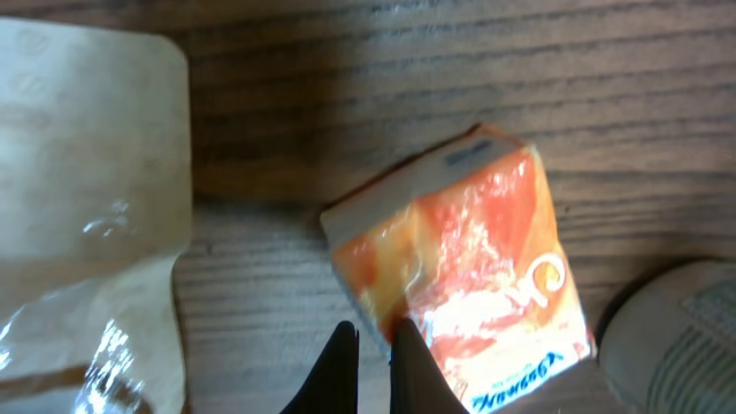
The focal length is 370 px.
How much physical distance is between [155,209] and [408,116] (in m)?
0.07

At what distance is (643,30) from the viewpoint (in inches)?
3.83

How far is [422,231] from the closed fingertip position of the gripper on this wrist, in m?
0.03

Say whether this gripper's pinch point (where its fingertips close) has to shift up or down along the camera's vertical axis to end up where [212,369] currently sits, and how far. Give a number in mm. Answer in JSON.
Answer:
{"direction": "down", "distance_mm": 19}

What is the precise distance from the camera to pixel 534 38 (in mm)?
94

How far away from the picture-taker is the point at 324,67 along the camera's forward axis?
3.53 inches

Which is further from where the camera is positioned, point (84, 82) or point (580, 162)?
point (580, 162)

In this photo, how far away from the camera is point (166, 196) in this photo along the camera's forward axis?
84mm

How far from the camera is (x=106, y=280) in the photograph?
0.08 m

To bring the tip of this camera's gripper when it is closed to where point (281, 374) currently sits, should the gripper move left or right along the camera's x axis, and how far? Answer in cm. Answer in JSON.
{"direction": "left", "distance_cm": 2.9}

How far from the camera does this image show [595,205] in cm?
11.7

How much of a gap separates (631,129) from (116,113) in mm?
135

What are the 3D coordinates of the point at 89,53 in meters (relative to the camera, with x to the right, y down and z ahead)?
(-0.059, -0.033, 0.079)

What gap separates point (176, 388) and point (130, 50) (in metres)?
0.09

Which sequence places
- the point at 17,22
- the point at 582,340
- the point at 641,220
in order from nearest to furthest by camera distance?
the point at 17,22 → the point at 582,340 → the point at 641,220

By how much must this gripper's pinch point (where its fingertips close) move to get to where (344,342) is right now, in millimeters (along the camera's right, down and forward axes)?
(-4, -5, -15)

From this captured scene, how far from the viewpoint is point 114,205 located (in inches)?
3.14

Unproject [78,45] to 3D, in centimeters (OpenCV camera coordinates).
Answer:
(-6.1, -3.4, 7.8)

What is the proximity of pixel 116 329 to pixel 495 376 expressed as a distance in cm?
9.9

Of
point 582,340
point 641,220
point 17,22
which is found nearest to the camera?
point 17,22

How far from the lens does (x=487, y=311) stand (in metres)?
0.09

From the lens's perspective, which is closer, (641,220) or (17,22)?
(17,22)

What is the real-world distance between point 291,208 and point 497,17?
72 mm

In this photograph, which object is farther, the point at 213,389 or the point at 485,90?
the point at 213,389

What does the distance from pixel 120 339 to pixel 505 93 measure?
0.388 ft

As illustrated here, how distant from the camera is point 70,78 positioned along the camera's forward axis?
0.08 m

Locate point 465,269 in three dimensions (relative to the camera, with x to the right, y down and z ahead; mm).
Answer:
(23, 15, 89)
